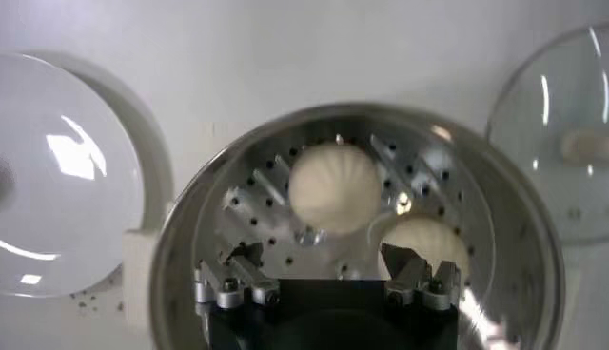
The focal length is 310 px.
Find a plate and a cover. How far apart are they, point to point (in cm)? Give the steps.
Plate: at (56, 209), depth ≈ 42.4 cm
Cover: at (560, 143), depth ≈ 40.5 cm
Gap across the image ≈ 68.3 cm
Depth gap = 42.4 - 40.5 = 1.9 cm
Straight-line distance = sqrt(gap across the image^2 + depth gap^2) = sqrt(68.3^2 + 1.9^2) = 68.3 cm
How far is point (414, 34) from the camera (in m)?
0.389
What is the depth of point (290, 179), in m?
0.255
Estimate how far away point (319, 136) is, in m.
0.270
